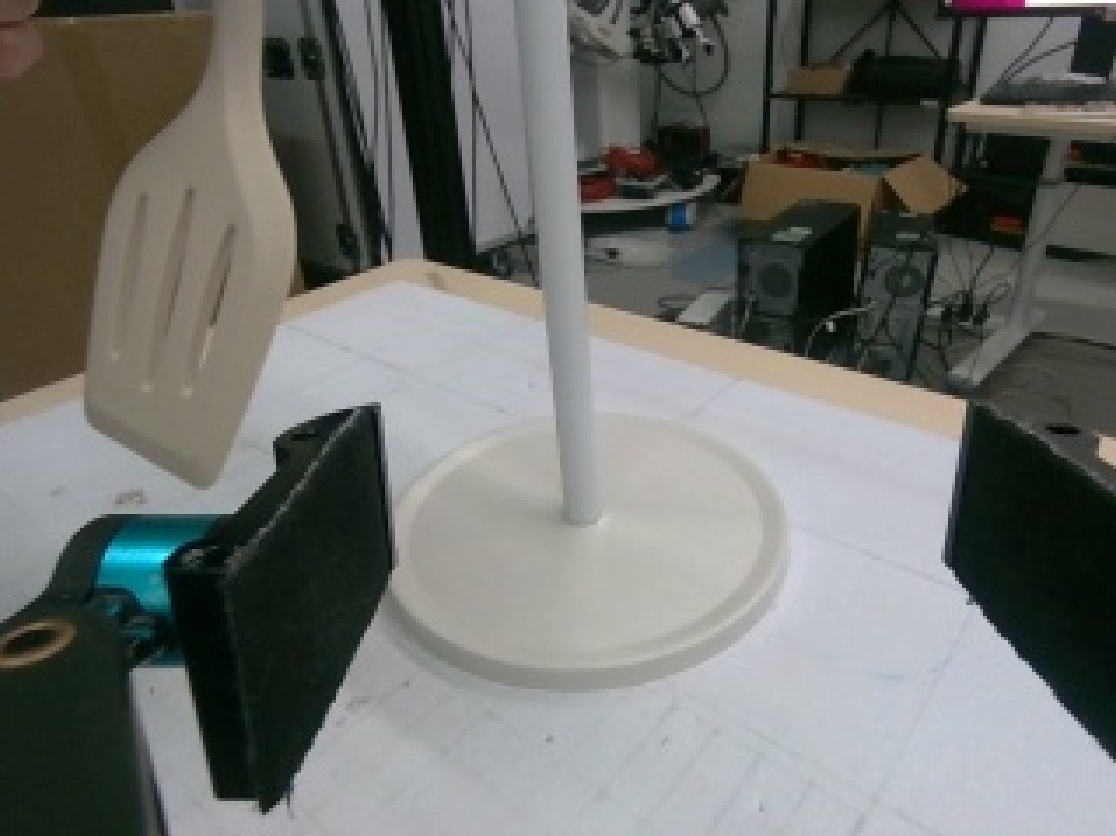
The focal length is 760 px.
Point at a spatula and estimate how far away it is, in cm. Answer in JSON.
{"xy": [201, 229], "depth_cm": 18.2}
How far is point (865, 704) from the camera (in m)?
0.301
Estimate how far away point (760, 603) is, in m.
0.341
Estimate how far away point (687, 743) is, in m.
0.290
